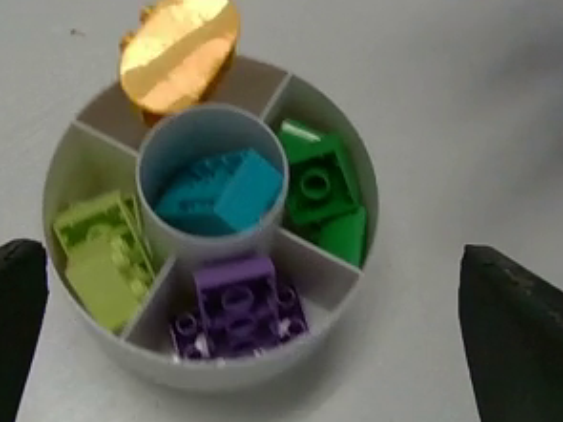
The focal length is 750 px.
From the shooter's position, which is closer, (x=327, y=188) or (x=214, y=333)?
(x=214, y=333)

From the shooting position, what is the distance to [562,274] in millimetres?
427

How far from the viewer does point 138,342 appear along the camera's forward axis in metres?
0.316

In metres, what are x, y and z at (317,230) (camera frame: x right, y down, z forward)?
(0.017, 0.009, 0.355)

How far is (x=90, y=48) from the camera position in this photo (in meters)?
0.463

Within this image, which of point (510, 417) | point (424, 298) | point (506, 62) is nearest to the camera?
point (510, 417)

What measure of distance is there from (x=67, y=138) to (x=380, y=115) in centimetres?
20.2

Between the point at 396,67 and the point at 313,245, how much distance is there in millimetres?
170

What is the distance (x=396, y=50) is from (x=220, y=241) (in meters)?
0.239

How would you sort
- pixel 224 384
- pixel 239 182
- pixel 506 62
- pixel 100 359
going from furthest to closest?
pixel 506 62
pixel 100 359
pixel 224 384
pixel 239 182

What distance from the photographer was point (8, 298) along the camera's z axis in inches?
5.17

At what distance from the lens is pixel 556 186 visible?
449 mm

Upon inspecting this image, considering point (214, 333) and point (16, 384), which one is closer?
point (16, 384)

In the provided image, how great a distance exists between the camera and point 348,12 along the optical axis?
48.9 centimetres

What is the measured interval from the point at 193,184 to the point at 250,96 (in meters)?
0.052

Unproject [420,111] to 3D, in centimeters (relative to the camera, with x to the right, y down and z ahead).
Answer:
(8.6, -6.2, 46.3)

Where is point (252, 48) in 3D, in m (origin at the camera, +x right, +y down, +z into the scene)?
(-0.018, -0.103, 0.471)

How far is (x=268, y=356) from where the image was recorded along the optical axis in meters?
0.305

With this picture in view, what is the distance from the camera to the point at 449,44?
484 millimetres

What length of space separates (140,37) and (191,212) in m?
0.080

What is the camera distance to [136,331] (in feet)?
1.008

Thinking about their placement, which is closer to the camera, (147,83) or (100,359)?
(147,83)

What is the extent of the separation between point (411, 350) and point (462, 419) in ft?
0.140
